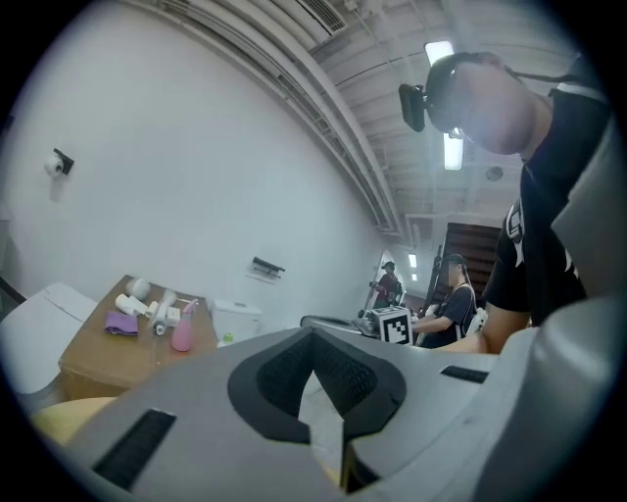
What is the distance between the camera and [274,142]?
3.471 feet

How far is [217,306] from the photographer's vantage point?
0.773 m

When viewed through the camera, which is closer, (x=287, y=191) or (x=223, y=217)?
(x=223, y=217)

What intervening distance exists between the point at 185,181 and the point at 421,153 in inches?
86.89

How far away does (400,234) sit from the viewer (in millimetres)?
2567

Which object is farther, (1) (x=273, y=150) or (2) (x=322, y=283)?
(2) (x=322, y=283)

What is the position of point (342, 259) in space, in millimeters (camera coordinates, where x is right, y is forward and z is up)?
(426, 2022, -105)

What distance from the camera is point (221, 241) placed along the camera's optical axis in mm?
937

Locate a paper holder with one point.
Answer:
(58, 166)

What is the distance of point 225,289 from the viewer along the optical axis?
100.0 centimetres

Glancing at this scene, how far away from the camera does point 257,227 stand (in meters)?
1.108

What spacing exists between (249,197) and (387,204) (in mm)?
1930

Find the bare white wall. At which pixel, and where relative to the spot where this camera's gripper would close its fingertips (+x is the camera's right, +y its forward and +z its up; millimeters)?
(197,177), offset (-736, 634, 525)

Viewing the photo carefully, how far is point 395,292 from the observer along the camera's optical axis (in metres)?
2.201

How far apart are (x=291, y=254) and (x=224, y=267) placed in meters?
0.607

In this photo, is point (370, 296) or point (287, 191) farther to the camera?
point (370, 296)

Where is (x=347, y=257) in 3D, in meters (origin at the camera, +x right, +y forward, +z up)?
(0.516, 2.106, -0.082)

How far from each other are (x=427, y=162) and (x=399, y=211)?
103.2cm

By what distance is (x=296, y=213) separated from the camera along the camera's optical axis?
1.347 m
